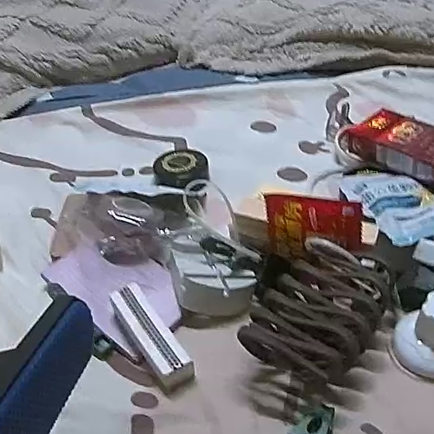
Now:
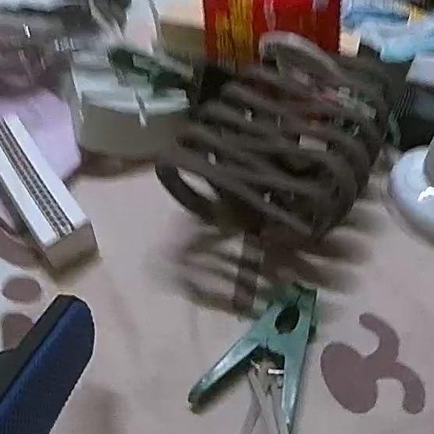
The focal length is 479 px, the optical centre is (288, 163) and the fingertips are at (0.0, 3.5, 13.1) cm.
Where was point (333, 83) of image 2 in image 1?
[352, 273]
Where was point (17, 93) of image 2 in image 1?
[130, 261]
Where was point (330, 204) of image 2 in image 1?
[341, 360]
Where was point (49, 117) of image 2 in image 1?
[156, 281]
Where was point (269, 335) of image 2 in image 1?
out of view
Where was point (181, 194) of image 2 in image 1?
[253, 349]
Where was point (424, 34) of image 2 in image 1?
[431, 217]
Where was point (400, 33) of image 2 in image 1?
[412, 216]
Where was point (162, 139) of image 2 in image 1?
[239, 305]
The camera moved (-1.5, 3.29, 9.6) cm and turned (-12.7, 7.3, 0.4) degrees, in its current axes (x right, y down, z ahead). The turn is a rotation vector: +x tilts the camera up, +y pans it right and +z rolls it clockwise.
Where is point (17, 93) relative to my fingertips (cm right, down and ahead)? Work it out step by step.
Match in image 1: (130, 261)
Lens distortion: too large to triangulate
Depth ≈ 20.2 cm
Right of the camera ≈ -13.0 cm
Down from the camera ≈ -3.4 cm
Offset = (right, down, depth) − fingertips = (-13.0, -3.4, 20.2) − (0.0, 3.5, 13.1) = (-13.0, -6.9, 7.1) cm
Between the fingers? no
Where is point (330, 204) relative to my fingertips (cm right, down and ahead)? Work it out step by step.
Match in image 1: (341, 360)
Lens distortion: too large to triangulate
Depth ≈ 13.9 cm
Right of the camera = (x − centre x) × depth ÷ focal length = (330 − 288) × 13.9 ÷ 479 = 1.2 cm
Down from the camera = (y − centre y) × depth ÷ focal length = (204 − 163) × 13.9 ÷ 479 = 1.2 cm
Offset = (right, down, depth) − fingertips = (1.2, 1.2, 13.9) − (0.0, 3.5, 13.1) = (1.2, -2.3, 0.8) cm
Between the fingers? no
